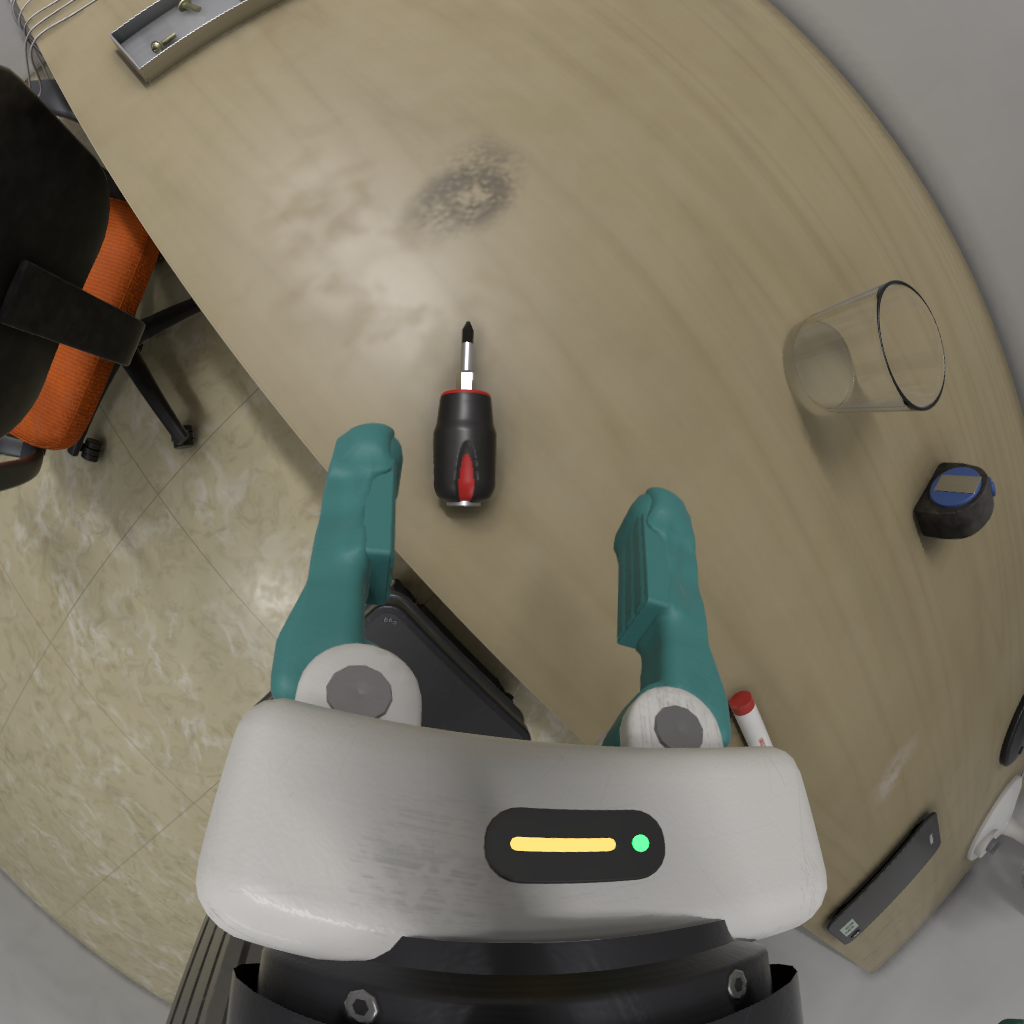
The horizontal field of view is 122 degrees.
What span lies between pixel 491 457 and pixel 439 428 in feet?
0.10

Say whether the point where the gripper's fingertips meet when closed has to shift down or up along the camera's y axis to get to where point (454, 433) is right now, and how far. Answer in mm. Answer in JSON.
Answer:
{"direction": "up", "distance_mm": 32}

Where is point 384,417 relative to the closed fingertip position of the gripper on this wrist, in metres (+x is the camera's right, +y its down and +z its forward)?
(-0.068, -0.045, 0.122)

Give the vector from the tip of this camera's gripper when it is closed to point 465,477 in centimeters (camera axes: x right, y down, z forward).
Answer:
(-2.3, -1.1, 10.3)

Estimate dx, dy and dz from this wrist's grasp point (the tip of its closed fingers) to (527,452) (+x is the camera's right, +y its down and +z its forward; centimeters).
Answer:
(0.7, -2.7, 13.7)

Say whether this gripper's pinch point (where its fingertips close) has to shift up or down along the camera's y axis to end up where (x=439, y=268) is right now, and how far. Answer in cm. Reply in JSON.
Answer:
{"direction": "up", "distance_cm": 13.0}

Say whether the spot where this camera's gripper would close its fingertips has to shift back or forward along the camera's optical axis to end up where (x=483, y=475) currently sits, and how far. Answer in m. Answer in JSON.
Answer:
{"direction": "forward", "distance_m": 0.104}

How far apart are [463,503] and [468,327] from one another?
9.2 centimetres

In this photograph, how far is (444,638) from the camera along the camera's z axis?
0.87m

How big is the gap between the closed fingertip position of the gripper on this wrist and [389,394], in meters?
0.15

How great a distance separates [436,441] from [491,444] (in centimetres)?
2.7

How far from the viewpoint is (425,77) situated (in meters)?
0.23

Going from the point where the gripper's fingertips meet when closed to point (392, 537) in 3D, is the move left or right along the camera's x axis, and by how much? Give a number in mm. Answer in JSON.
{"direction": "left", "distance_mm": 24}

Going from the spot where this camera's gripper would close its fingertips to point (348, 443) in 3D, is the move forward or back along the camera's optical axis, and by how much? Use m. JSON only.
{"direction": "back", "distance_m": 0.021}

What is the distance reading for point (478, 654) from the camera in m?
1.06

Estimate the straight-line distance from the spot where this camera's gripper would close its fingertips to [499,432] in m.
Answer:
0.14

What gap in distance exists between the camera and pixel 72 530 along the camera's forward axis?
85.3 cm

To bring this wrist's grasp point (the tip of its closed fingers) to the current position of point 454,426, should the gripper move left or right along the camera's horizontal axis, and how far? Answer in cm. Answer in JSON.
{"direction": "left", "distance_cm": 2.8}

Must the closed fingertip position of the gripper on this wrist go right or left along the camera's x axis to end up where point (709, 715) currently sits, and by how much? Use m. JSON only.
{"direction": "right", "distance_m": 0.033}

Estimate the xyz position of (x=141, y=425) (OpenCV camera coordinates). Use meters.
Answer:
(-0.861, -0.201, 0.876)
